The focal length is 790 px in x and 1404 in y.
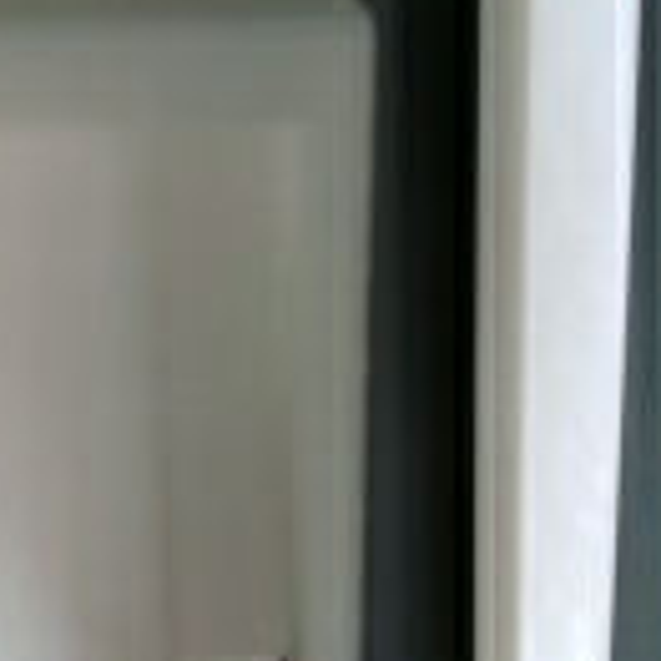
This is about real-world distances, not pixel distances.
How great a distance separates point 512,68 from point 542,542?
57 millimetres

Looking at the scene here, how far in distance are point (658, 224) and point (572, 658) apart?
6.0 cm

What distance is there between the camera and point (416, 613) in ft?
0.68

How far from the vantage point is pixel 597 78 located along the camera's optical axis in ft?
0.52

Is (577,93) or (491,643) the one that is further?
(491,643)

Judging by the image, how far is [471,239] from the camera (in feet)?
0.61

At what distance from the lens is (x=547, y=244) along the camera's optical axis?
0.539 feet

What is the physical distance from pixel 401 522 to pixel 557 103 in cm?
7.1

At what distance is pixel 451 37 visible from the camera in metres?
0.18

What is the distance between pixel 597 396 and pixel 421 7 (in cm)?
6.0

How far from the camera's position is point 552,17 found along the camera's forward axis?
0.16 metres

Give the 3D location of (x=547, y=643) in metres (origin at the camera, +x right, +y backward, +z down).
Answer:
(0.047, -0.179, 0.038)

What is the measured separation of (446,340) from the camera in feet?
0.64

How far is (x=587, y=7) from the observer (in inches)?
6.18

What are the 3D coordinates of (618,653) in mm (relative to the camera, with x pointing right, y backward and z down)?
(74, -216, 47)

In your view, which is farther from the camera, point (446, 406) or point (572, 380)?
point (446, 406)

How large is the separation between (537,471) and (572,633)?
0.077 ft

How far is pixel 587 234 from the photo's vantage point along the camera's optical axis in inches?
6.48

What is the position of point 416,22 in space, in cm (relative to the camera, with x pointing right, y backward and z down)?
(1.9, -17.8, -3.8)

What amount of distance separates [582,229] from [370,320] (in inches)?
1.93
